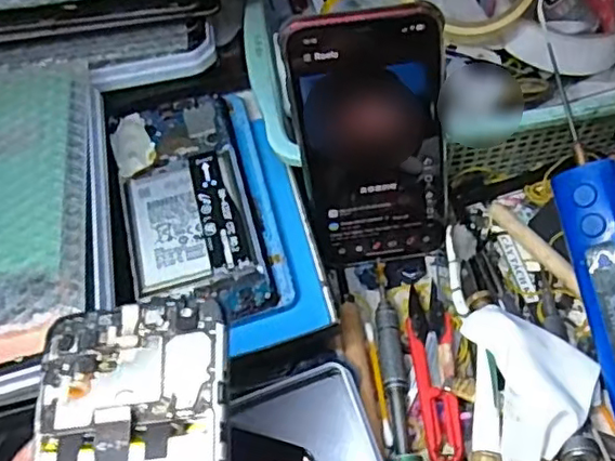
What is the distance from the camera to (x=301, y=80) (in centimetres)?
31.7

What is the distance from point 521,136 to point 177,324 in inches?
9.17

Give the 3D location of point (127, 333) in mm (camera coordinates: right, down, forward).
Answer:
(-67, 39, 256)

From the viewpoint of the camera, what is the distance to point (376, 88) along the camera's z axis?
0.321 m

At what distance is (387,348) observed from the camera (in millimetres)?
347

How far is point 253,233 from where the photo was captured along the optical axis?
0.363 meters

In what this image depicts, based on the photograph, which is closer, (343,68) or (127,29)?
(343,68)

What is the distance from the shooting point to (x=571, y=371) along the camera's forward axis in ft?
1.009

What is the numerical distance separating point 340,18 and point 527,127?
0.410ft

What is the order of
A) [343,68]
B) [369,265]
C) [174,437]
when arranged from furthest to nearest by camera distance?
[369,265], [343,68], [174,437]

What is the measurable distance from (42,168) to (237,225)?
103mm

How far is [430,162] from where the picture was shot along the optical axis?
34.7 cm

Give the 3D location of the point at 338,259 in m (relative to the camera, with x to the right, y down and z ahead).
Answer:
(0.019, 0.017, 0.385)

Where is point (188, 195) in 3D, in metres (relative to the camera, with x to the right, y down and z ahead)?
(-0.065, -0.020, 0.378)

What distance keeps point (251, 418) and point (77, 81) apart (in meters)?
0.214

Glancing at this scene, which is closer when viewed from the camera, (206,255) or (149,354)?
(149,354)

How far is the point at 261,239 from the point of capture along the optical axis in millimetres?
362

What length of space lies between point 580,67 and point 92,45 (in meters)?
0.301

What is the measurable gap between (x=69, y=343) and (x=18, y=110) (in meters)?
0.178

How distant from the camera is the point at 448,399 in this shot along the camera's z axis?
0.327 meters

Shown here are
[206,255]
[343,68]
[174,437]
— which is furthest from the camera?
[206,255]

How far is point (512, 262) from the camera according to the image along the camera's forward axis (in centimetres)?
37.5

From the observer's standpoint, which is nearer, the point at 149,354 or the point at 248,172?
the point at 149,354
